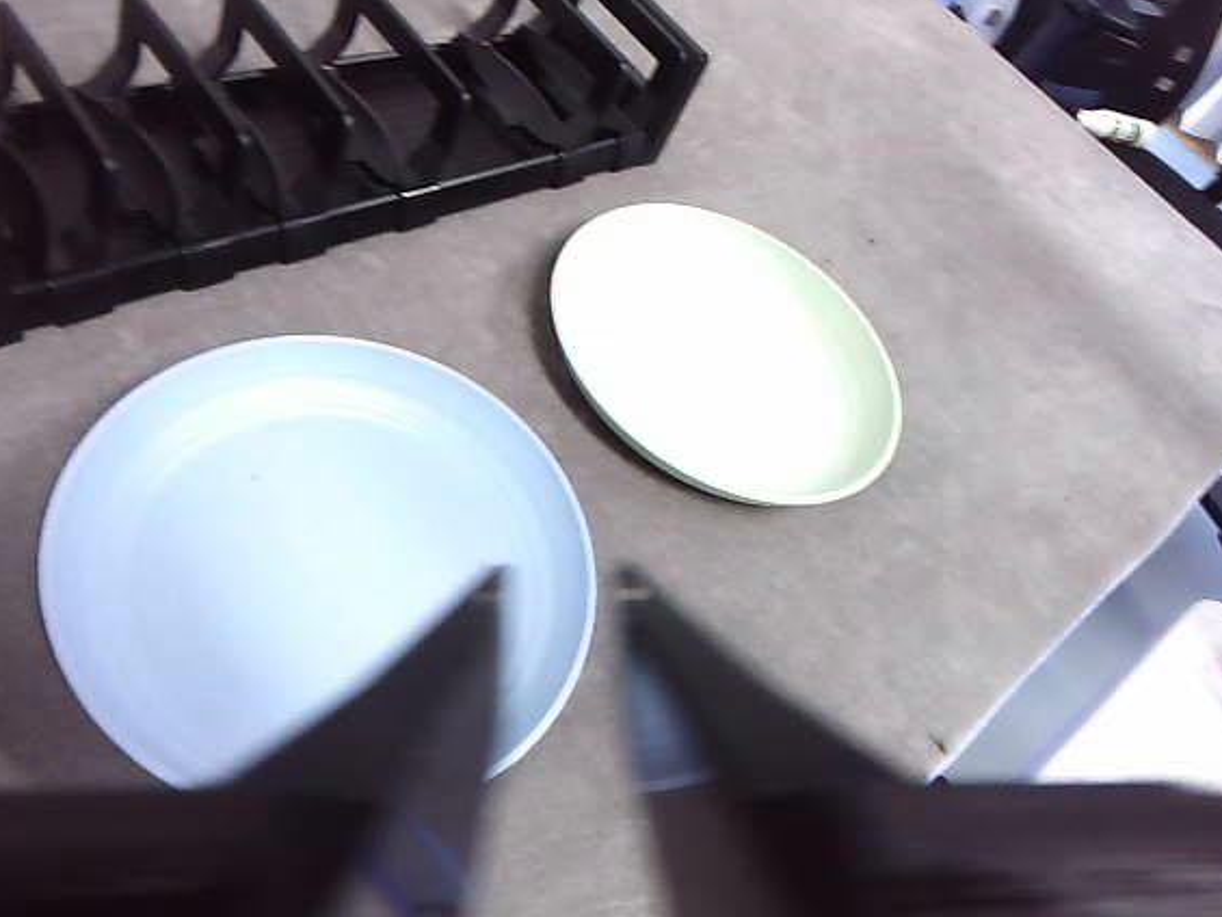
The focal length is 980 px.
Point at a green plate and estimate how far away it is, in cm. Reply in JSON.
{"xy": [732, 344], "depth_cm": 54.4}
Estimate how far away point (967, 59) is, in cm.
88.6
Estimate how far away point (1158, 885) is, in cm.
5.2
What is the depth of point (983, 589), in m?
0.500
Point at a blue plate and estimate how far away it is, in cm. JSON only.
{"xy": [284, 528], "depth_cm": 38.7}
